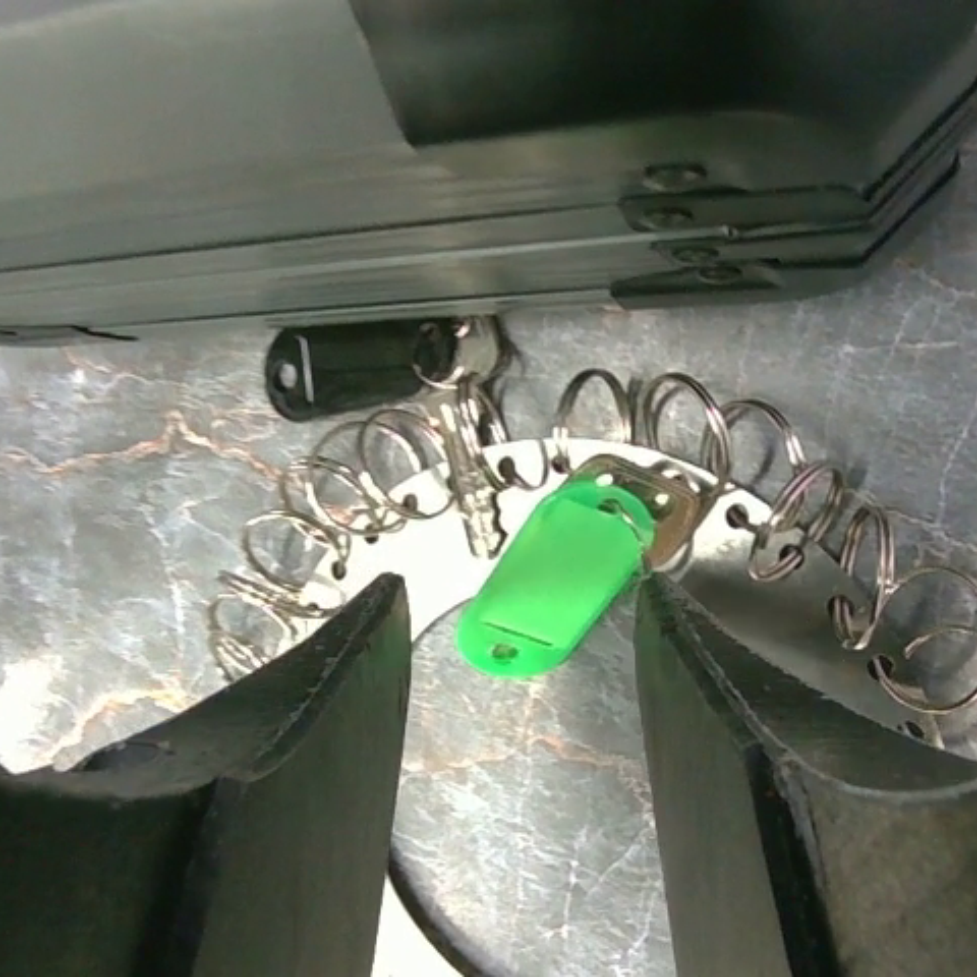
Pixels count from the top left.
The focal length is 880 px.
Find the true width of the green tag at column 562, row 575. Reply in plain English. To grasp the green tag at column 562, row 575, the gripper must open about 1.9 cm.
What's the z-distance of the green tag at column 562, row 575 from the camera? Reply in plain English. The distance between the lens and the green tag at column 562, row 575 is 14.7 cm.
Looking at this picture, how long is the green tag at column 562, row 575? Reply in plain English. The longest measurement of the green tag at column 562, row 575 is around 3.8 cm.
